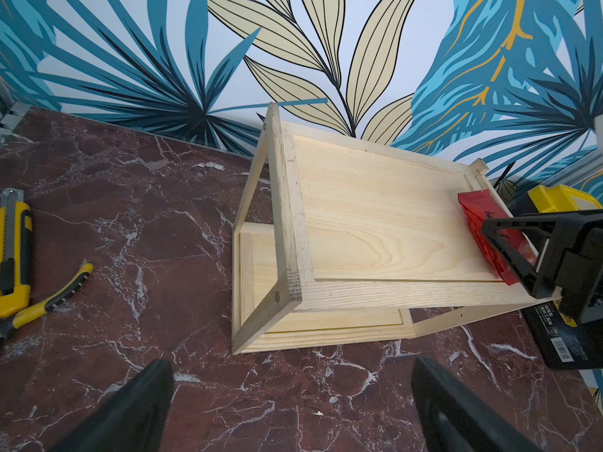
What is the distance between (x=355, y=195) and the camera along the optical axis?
254 millimetres

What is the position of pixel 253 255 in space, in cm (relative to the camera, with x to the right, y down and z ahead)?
(-7.5, 4.3, 39.1)

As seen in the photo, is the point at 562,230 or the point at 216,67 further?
the point at 216,67

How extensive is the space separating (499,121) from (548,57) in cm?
11.8

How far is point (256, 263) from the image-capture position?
386 mm

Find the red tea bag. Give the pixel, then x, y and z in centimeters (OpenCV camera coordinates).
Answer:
(473, 214), at (18.9, -1.2, 28.7)

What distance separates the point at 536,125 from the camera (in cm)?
56.2

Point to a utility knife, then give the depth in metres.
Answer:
(11, 250), 0.281 metres

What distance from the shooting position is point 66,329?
28.0cm

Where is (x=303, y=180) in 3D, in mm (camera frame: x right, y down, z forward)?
(1, -39, 234)

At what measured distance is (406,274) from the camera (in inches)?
9.02

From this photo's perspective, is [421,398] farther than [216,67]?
No

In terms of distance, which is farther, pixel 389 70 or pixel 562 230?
pixel 389 70

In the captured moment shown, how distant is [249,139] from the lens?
50.9 cm

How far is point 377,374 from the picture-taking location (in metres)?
0.400

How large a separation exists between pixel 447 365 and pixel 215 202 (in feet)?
1.605

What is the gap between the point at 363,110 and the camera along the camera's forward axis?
1.591ft

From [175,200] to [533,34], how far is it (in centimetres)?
62.4

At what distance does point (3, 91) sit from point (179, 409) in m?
0.535
